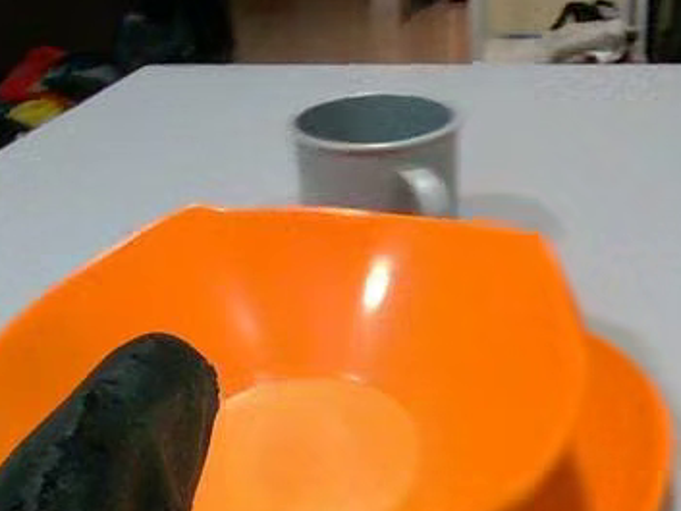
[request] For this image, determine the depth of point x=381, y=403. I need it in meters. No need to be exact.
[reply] 0.28 m
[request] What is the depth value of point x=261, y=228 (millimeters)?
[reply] 316 mm
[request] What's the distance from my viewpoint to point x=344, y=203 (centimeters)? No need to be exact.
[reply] 35 cm
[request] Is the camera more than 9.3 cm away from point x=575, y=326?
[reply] yes
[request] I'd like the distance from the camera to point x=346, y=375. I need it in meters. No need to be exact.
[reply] 0.30 m
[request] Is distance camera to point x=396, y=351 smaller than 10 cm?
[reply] no
